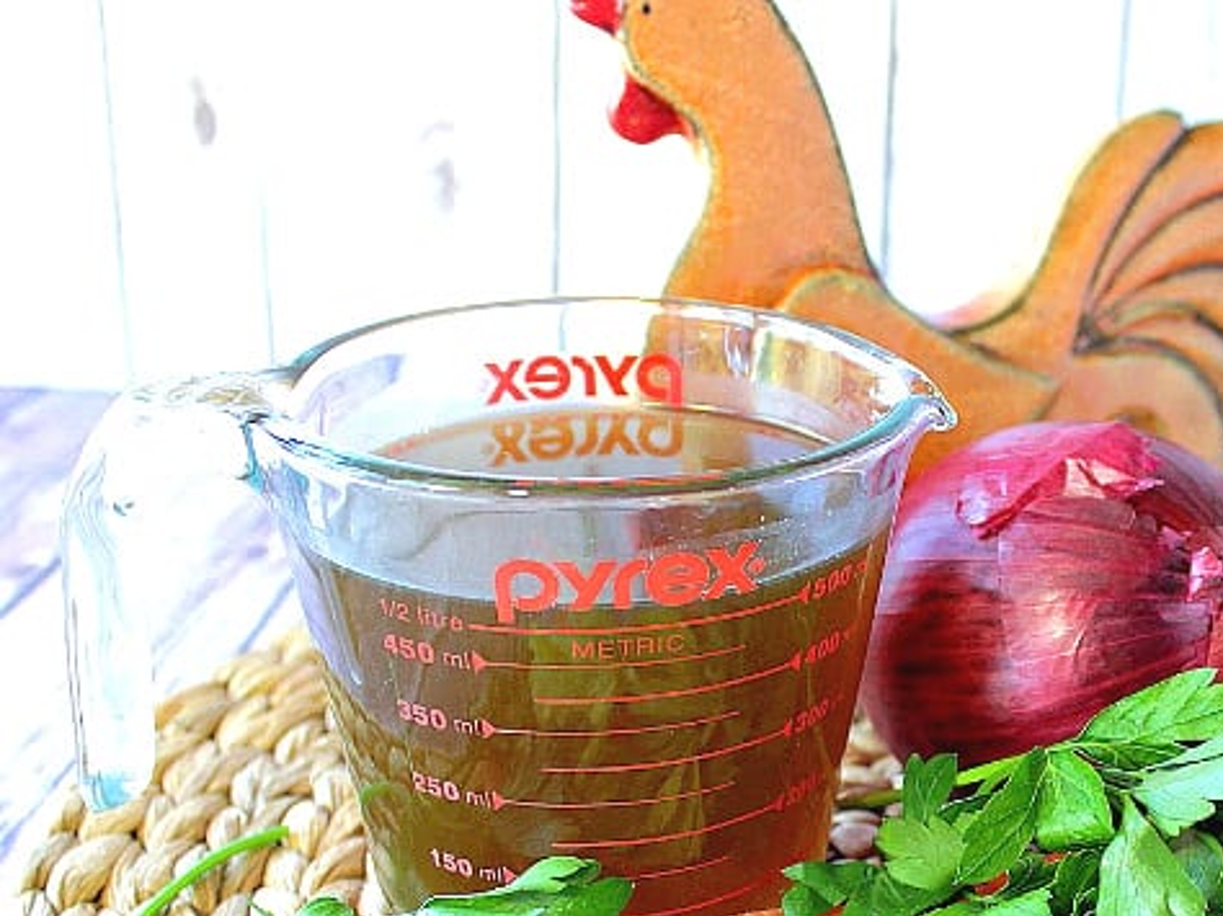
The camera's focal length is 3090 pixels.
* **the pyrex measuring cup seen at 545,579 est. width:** 10.5 centimeters
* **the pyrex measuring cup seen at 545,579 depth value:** 53.5 centimeters
